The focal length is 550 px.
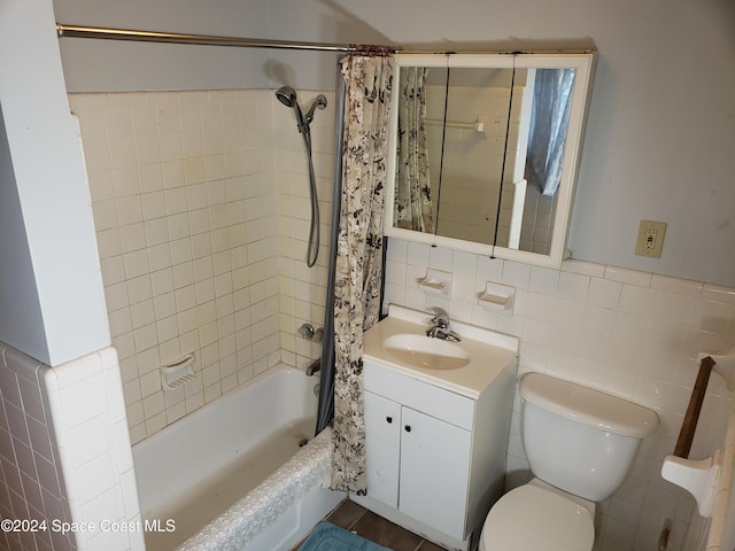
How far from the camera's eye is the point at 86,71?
5.98 ft

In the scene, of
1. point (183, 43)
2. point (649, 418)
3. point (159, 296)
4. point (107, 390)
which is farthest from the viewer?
point (159, 296)

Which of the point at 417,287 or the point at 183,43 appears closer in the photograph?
the point at 183,43

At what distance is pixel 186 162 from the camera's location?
2209 mm

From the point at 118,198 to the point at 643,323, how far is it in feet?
6.24

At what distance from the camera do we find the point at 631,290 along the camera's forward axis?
1861mm

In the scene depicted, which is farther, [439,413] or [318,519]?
[318,519]

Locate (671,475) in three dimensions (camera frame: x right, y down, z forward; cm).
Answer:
(62, 41, 112)

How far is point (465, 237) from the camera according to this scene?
82.1 inches

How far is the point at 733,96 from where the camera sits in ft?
5.15

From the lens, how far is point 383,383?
211cm

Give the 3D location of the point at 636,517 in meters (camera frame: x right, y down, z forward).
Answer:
(1.01, 0.90, 2.05)

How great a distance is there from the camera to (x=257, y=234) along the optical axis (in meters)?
2.61

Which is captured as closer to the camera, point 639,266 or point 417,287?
point 639,266

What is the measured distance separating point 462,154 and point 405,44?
0.48 meters

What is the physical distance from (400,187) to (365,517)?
1.43 m

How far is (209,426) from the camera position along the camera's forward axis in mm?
2533

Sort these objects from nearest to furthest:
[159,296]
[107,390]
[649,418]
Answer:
1. [107,390]
2. [649,418]
3. [159,296]

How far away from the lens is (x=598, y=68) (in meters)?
1.74

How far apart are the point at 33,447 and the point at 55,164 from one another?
0.69m

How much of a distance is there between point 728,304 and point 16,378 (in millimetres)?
2001

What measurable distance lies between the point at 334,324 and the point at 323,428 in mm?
546

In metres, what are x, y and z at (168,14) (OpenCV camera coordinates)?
(-0.74, -0.97, 2.03)
